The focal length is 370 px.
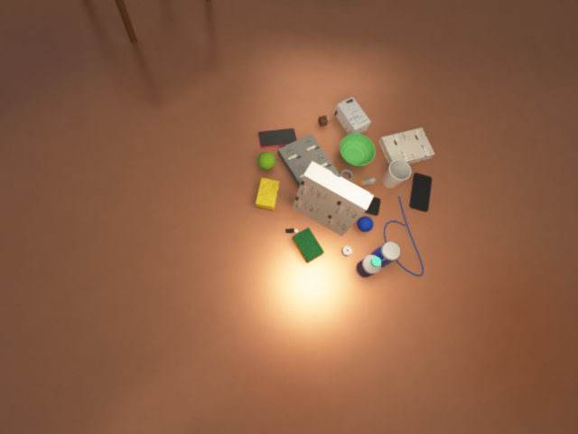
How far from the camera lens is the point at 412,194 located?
1.39 m

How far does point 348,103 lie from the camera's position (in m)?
1.43

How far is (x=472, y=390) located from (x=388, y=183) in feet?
2.43

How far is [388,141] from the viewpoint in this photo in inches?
56.33

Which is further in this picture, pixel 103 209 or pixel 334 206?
pixel 103 209

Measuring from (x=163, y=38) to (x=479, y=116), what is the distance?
135.4cm

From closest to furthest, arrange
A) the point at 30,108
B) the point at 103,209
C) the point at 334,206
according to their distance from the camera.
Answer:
the point at 334,206
the point at 103,209
the point at 30,108

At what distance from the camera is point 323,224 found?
1.30m

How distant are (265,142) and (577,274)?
1269 mm

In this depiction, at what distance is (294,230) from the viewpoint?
4.249 ft

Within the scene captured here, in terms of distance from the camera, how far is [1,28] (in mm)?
1430

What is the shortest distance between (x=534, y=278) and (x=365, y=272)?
2.175 feet

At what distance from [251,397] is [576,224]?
138.5 cm

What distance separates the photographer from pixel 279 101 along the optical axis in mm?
1469

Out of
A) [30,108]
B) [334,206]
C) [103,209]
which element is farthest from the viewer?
[30,108]

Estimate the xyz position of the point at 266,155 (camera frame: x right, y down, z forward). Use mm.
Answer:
(-79, -217, 1307)

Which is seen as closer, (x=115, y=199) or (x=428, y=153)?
(x=115, y=199)

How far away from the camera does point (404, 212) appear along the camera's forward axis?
4.504ft

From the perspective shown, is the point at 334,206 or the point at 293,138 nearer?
the point at 334,206

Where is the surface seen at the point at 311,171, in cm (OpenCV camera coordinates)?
(6.4, -13.3, 106.9)

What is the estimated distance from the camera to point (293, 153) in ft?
4.47

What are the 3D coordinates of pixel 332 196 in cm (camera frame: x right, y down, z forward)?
(12.9, -6.0, 108.7)

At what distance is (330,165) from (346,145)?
0.421 feet
